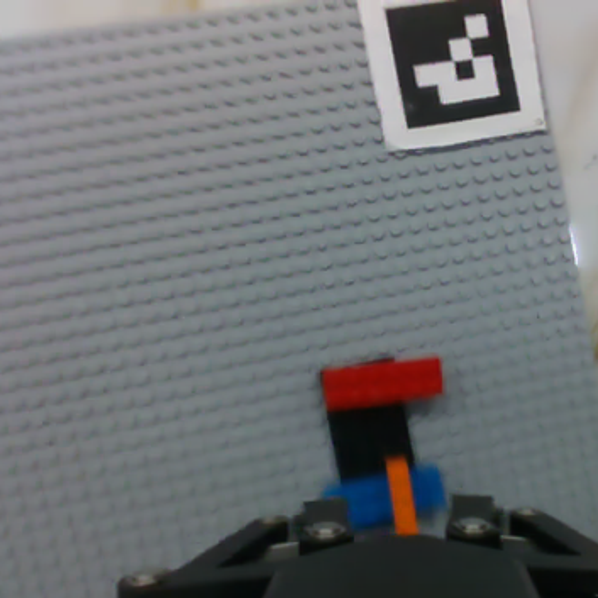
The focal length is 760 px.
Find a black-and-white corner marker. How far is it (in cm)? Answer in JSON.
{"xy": [451, 49], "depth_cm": 32.3}
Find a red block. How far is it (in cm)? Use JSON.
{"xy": [380, 383], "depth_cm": 30.8}
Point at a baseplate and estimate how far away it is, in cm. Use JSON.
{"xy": [161, 239], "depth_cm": 30.7}
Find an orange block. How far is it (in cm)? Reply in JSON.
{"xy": [395, 465], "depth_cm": 30.7}
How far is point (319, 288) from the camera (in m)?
0.318
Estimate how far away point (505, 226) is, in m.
0.329
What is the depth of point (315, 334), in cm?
31.8
